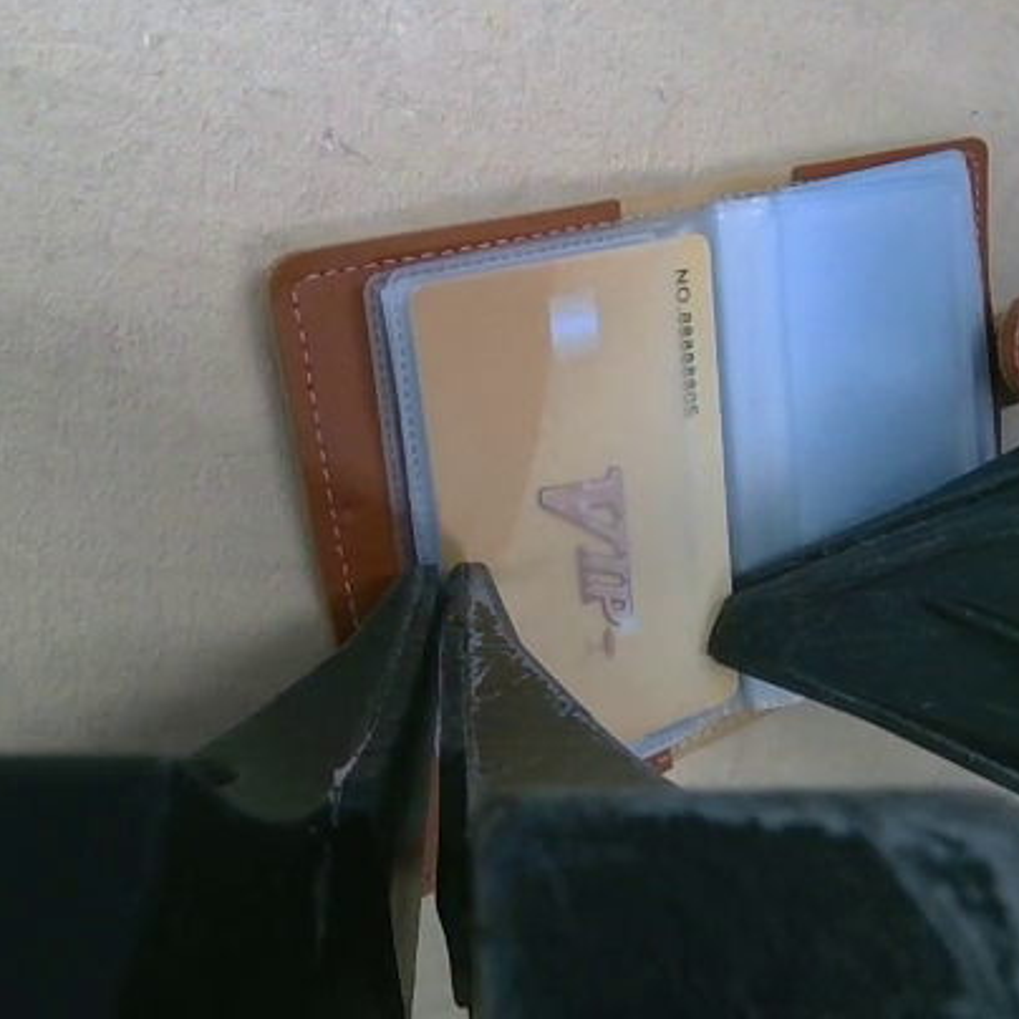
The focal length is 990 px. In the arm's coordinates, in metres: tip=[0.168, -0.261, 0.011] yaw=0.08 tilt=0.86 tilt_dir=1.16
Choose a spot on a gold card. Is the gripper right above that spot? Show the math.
Gold card: pixel (568, 364)
Going straight down, the gripper lands at: (415, 574)
Gap right in the image ≈ 0.022 m
Gap up in the image ≈ 0.033 m
Image right, in the arm's axes = (cos(yaw), sin(yaw)) = (cos(0.08), sin(0.08)) = (0.997, 0.080)
Image up, in the arm's axes = (-sin(yaw), cos(yaw)) = (-0.080, 0.997)
Move = gap right * image right + gap up * image up = 0.022 * (0.997, 0.080) + 0.033 * (-0.080, 0.997) = (0.019, 0.035) m
Goal = tip + move = (0.168, -0.261) + (0.019, 0.035) = (0.187, -0.226) m
Length of the move = sqrt(0.019^2 + 0.035^2) = 0.040 m
Lined up (within 0.02 m)? 0.040 >= 0.02, so no
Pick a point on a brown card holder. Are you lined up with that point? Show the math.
Brown card holder: pixel (316, 286)
Going straight down, the gripper lands at: (415, 574)
Gap right in the image ≈ -0.017 m
Gap up in the image ≈ 0.045 m
Image right, in the arm's axes = (cos(yaw), sin(yaw)) = (cos(0.08), sin(0.08)) = (0.997, 0.080)
Image up, in the arm's axes = (-sin(yaw), cos(yaw)) = (-0.080, 0.997)
Move = gap right * image right + gap up * image up = -0.017 * (0.997, 0.080) + 0.045 * (-0.080, 0.997) = (-0.021, 0.044) m
Goal = tip + move = (0.168, -0.261) + (-0.021, 0.044) = (0.147, -0.217) m
Length of the move = sqrt((-0.021)^2 + 0.044^2) = 0.049 m
Lined up (within 0.02 m)? 0.049 >= 0.02, so no
